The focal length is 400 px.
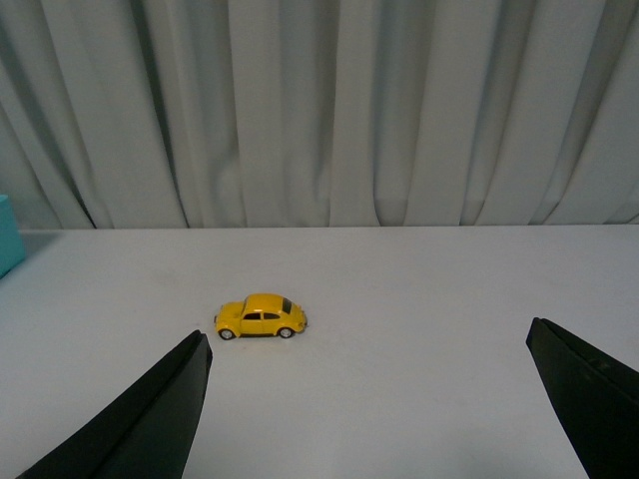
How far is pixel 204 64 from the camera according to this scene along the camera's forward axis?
0.539 meters

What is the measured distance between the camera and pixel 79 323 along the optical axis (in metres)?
0.501

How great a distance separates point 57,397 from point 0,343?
0.136 metres

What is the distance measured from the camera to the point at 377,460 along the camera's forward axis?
0.340 meters

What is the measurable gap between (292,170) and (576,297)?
441mm

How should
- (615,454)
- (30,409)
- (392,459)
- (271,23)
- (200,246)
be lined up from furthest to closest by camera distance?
(200,246) → (271,23) → (30,409) → (392,459) → (615,454)

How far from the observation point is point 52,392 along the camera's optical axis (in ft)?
1.347

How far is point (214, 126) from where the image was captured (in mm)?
590

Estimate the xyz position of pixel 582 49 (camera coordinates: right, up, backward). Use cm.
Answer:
(34.1, 25.3, -51.1)

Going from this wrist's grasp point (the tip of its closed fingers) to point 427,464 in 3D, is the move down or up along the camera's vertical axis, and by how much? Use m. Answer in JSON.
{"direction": "down", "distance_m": 0.166}

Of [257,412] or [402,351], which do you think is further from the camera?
[402,351]

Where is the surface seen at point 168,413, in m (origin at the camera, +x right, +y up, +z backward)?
(-0.030, -0.034, -0.079)

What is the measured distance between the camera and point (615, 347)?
450 millimetres

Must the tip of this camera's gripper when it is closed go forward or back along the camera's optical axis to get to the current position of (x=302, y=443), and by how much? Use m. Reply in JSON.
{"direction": "forward", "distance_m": 0.254}

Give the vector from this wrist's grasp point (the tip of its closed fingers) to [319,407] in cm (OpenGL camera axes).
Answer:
(-0.9, -13.7, -28.7)

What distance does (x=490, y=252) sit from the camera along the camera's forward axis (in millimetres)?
632

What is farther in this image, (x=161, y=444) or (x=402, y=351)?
(x=402, y=351)

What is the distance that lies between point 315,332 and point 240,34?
38.6 cm

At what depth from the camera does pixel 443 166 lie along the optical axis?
602 millimetres

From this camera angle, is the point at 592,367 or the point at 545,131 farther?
the point at 545,131

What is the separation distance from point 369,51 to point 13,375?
1.859ft

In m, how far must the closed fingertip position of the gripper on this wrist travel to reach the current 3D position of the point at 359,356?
0.361

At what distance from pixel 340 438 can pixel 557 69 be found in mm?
532

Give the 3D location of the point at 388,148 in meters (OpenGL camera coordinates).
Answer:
(0.107, 0.149, -0.614)

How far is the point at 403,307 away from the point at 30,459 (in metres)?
0.414

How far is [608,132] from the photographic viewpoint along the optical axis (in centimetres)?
56.7

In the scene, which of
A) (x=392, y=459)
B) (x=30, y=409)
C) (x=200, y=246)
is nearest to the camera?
(x=392, y=459)
